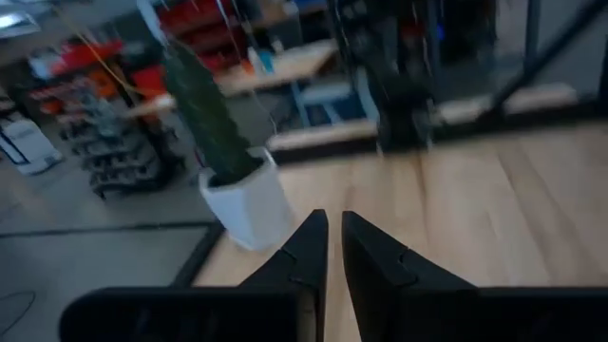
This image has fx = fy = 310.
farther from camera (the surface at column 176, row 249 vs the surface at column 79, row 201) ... surface at column 79, row 201
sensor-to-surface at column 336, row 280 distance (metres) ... 0.45
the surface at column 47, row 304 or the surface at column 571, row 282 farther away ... surface at column 47, row 304
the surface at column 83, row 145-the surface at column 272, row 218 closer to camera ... surface at column 272, row 218
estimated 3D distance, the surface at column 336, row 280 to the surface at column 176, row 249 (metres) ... 2.04
